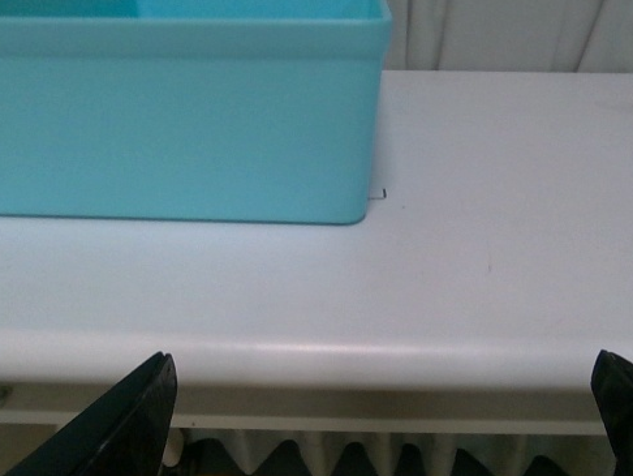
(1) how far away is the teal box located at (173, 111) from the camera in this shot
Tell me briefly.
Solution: Measured from the camera, the teal box located at (173, 111) is 27 cm away.
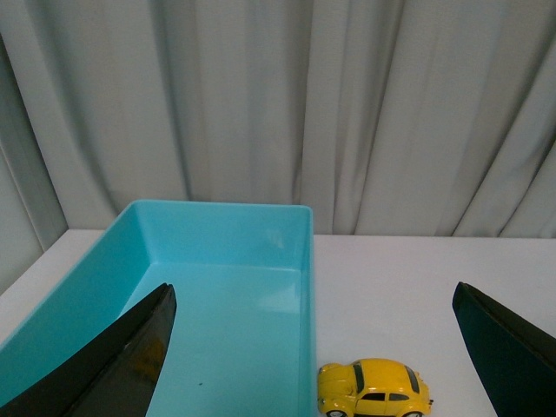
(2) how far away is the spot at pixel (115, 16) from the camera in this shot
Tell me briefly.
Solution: Measured from the camera, the spot at pixel (115, 16) is 38 cm away.
